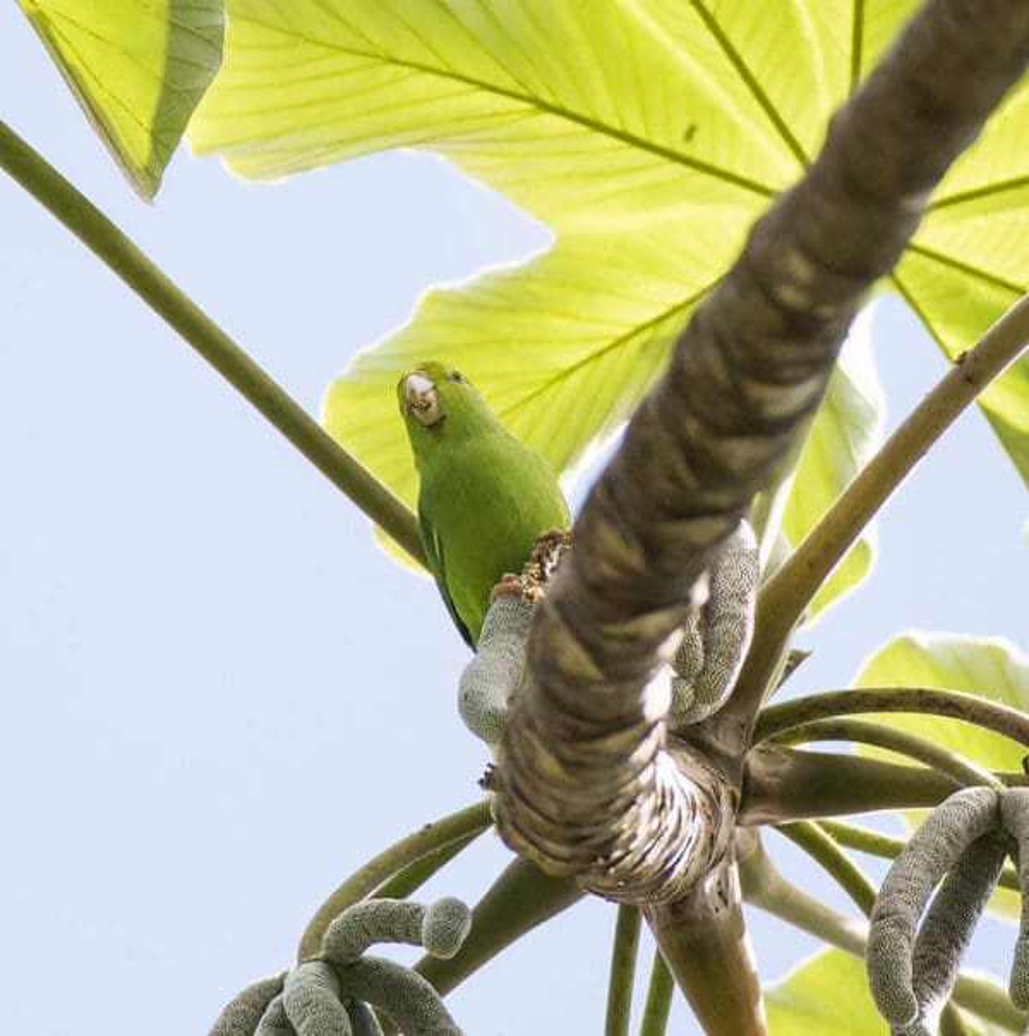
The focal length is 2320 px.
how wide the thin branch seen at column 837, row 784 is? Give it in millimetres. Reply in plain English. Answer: The physical width of the thin branch seen at column 837, row 784 comes out to 22 millimetres.
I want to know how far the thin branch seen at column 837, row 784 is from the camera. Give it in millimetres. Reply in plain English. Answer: Seen from the camera, the thin branch seen at column 837, row 784 lies at a depth of 832 millimetres.
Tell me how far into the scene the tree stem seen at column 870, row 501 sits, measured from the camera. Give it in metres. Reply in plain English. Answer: The range from the camera to the tree stem seen at column 870, row 501 is 0.80 metres.
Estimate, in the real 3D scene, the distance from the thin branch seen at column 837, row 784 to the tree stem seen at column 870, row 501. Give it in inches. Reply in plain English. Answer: The distance separating the thin branch seen at column 837, row 784 and the tree stem seen at column 870, row 501 is roughly 4 inches.
